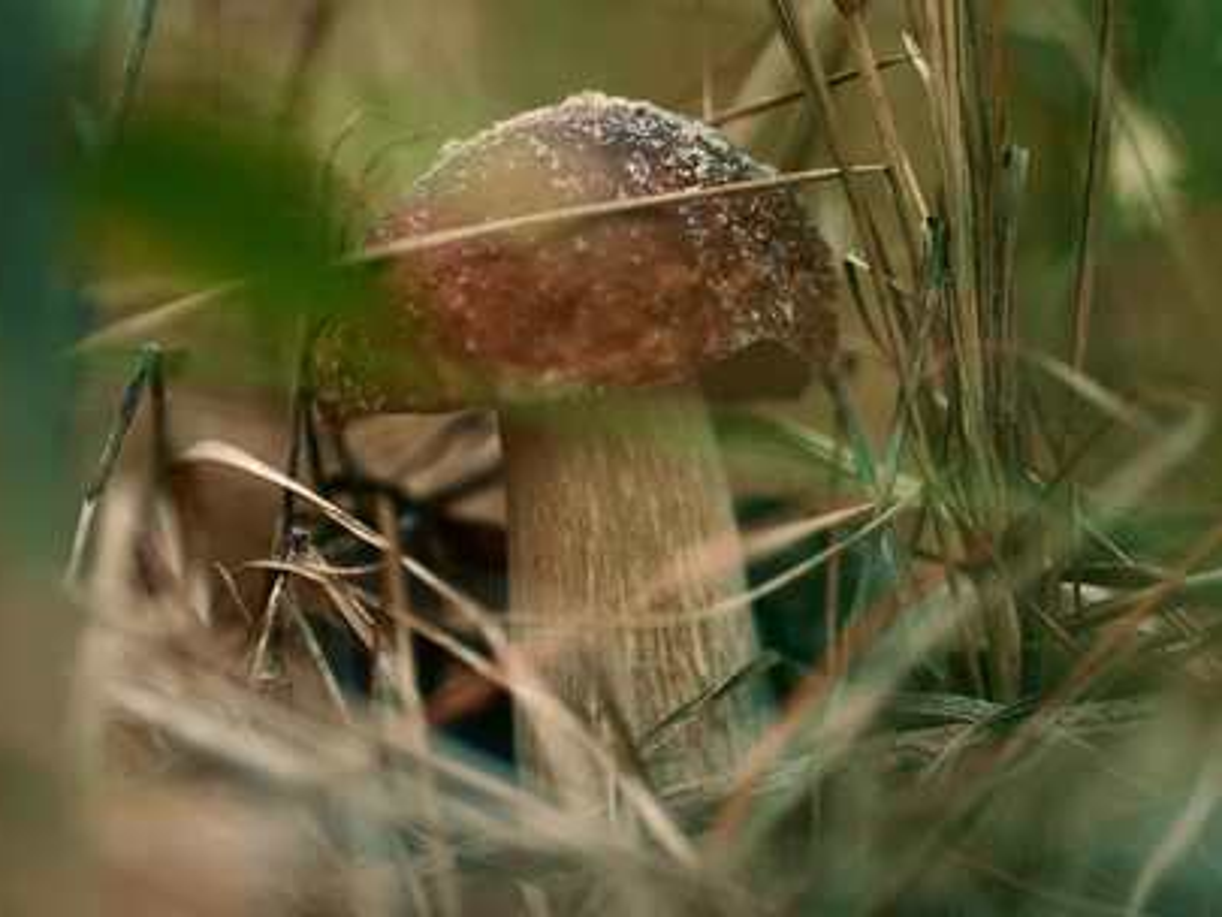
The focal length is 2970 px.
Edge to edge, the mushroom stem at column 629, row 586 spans 3.4 centimeters.
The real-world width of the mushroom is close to 6.7 centimeters.
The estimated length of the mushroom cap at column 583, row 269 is 6.7 centimeters.
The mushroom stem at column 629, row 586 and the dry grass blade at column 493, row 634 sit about 12.3 centimeters from each other.
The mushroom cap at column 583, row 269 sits 38.8 centimeters from the camera.
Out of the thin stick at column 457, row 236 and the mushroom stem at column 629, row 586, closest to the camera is the thin stick.
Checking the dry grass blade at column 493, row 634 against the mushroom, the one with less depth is the dry grass blade.
